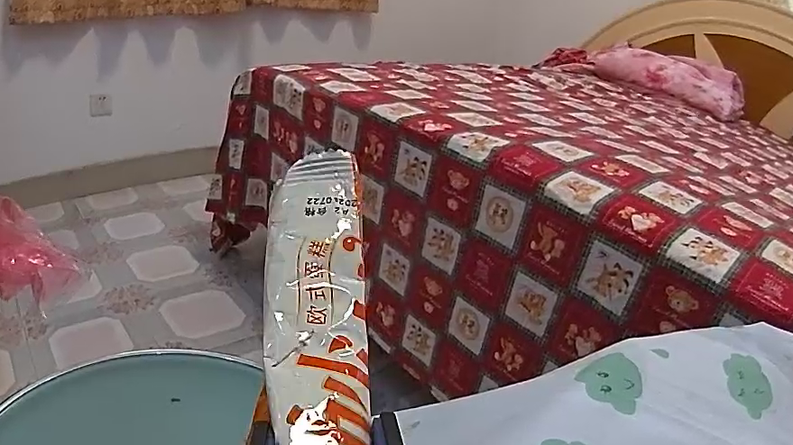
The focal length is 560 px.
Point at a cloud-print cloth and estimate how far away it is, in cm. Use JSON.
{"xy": [596, 426], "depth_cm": 26.9}
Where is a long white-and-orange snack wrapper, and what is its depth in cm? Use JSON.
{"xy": [317, 291], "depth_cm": 14.0}
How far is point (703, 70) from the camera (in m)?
1.717
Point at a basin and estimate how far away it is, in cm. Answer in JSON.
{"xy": [109, 426], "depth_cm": 32.4}
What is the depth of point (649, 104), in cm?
152.5
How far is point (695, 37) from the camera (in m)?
1.881
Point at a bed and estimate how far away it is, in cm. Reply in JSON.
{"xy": [551, 210], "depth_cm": 67.9}
